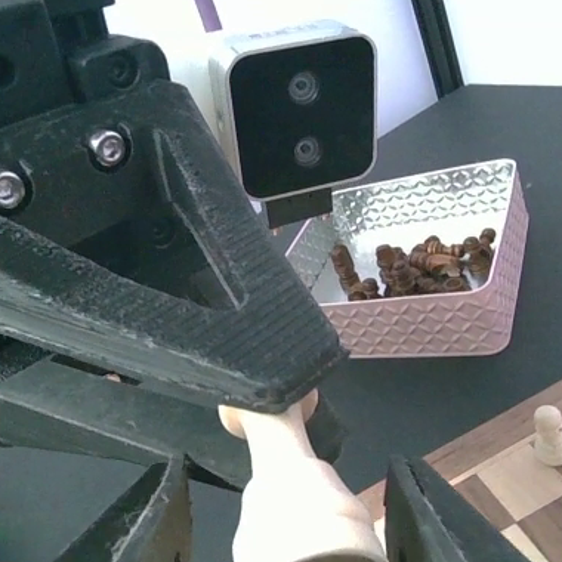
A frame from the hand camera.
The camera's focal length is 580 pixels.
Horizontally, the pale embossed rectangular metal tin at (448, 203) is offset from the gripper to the right.
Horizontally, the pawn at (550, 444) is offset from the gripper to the right.
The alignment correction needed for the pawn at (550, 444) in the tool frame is 11.8 centimetres right and 10.0 centimetres down.
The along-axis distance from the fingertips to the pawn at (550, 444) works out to 12.9 centimetres.
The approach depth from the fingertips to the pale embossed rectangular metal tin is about 41.1 centimetres.
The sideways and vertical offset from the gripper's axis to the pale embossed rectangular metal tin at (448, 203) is 14.3 centimetres right and 7.9 centimetres down.
